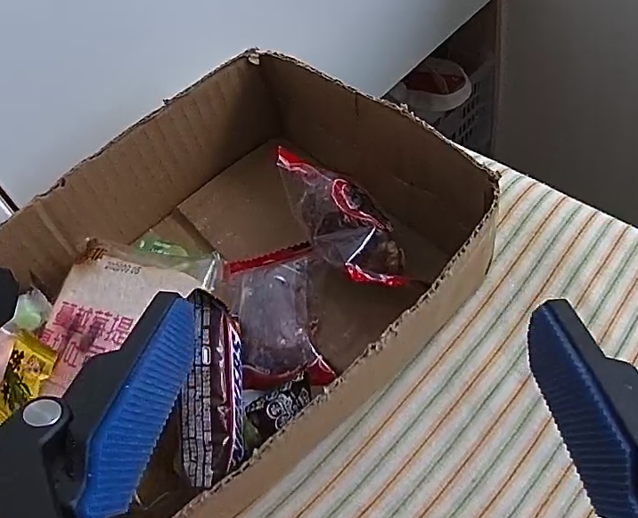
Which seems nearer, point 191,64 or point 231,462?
point 231,462

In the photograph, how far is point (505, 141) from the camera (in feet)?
2.799

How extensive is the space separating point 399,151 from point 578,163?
63.6cm

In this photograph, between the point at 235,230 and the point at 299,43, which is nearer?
the point at 235,230

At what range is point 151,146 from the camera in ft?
0.905

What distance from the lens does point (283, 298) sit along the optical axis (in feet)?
0.731

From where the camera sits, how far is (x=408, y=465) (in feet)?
0.698

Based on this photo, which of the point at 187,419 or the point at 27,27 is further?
the point at 27,27

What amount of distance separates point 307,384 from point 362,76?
36.6cm

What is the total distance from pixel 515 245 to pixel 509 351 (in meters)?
0.056

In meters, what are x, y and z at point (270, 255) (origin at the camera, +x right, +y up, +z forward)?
(-0.022, 0.001, 0.255)

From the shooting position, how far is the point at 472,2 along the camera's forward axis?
562 mm

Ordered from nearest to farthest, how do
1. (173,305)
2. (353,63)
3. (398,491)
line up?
(173,305)
(398,491)
(353,63)

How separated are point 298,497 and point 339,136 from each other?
17.8 cm

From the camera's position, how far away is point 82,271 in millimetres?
247

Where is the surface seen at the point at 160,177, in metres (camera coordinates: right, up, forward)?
(-0.087, 0.043, 0.290)

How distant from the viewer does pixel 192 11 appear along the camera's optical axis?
12.64 inches

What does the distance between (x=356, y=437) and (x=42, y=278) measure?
0.597 feet

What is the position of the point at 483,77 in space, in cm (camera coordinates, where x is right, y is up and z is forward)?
(23.6, 25.6, 73.2)

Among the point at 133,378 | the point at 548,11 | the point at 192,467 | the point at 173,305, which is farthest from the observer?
the point at 548,11

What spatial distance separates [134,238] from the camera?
30.0 centimetres

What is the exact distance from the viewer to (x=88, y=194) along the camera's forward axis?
0.875ft

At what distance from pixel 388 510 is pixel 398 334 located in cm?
7.9
